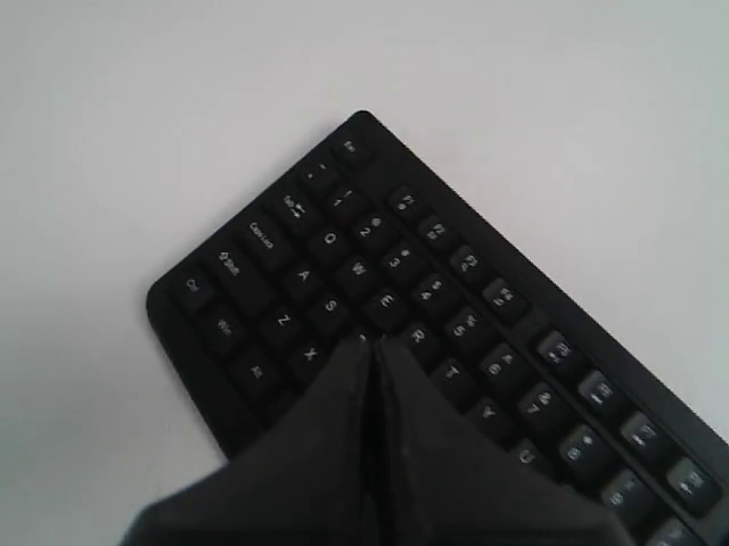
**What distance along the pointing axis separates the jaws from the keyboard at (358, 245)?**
12.7 cm

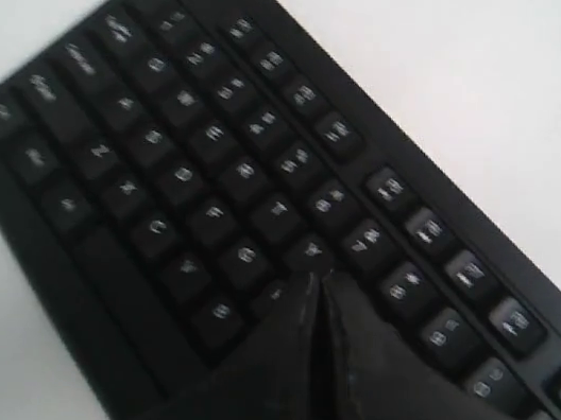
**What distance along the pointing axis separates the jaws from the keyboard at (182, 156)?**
9.0 cm

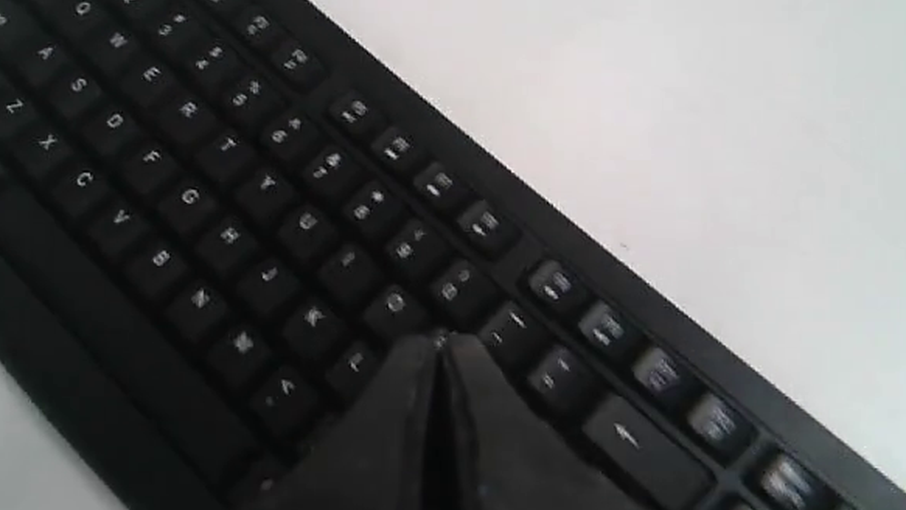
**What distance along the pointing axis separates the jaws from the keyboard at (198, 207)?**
12.1 cm

